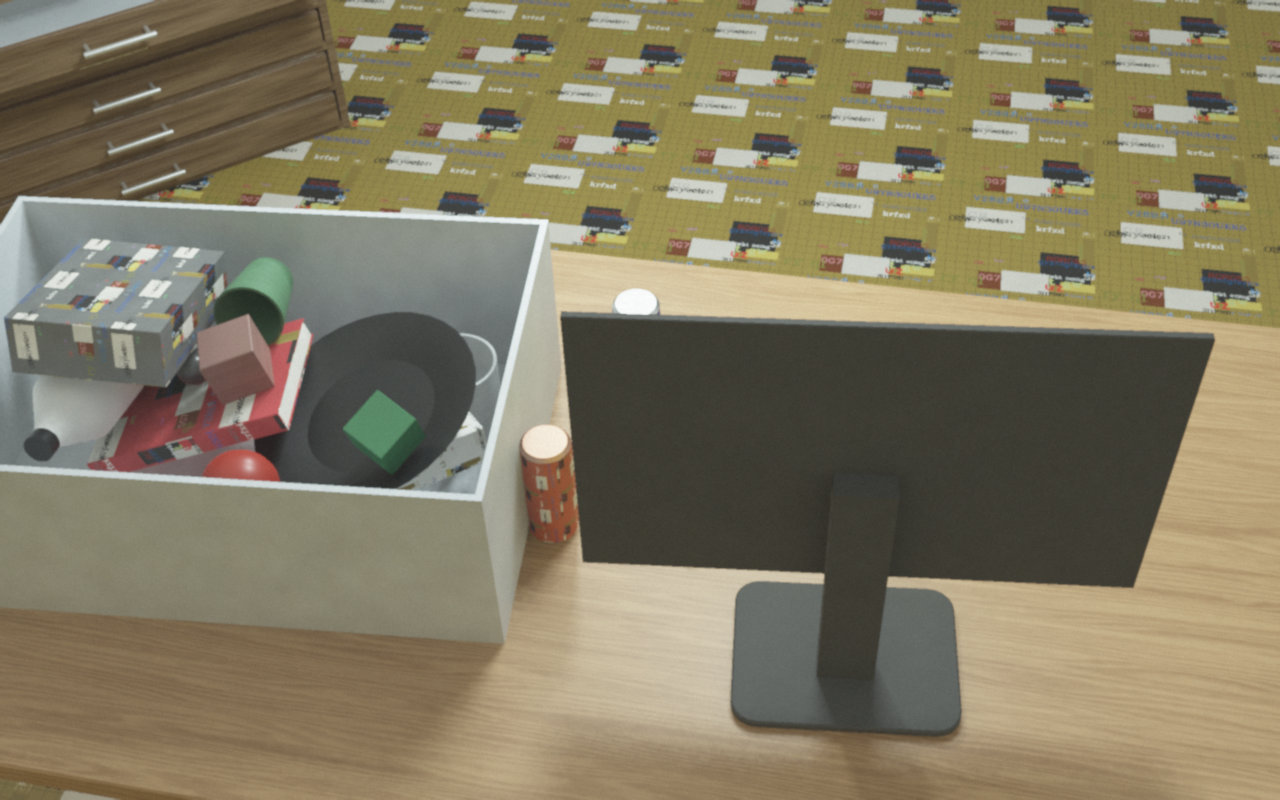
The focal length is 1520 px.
Prompt: Distance of the block near <235, 359> from the lens (meters)? Number only.
Response: 1.54

Prompt: Compute the depth of the point at <222, 712> in camera coordinates. In meters, please. Number only.
Response: 1.48

Prompt: Give me the range from the camera to the box near <116, 312>. In meters, please. Number only.
Response: 1.52

Prompt: What's the distance from my viewpoint to the book near <202, 414> (meters)? Number only.
Response: 1.59

Prompt: Depth reading at the point at <75, 781> (meters)? Number only.
Response: 1.44

Prompt: The point at <841, 499>: less than 2.6 m from camera?
Response: yes

Prompt: depth from camera for the cup near <260, 309>
In meters, please. Number only.
Response: 1.69

Prompt: Less than 2 m between the lens and the point at <1190, 371>?
Response: yes

